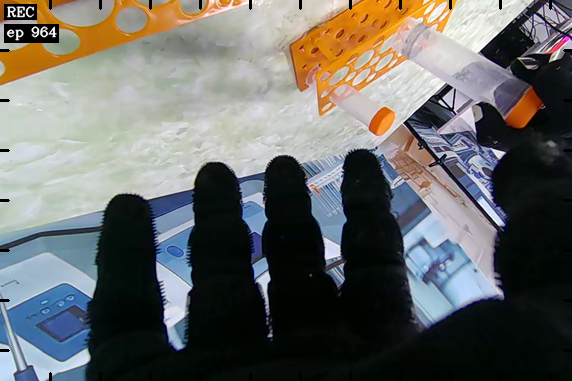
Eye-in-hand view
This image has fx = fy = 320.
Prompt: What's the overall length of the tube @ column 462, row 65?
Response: About 11.8 cm.

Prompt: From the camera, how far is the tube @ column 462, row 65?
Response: About 24.1 cm.

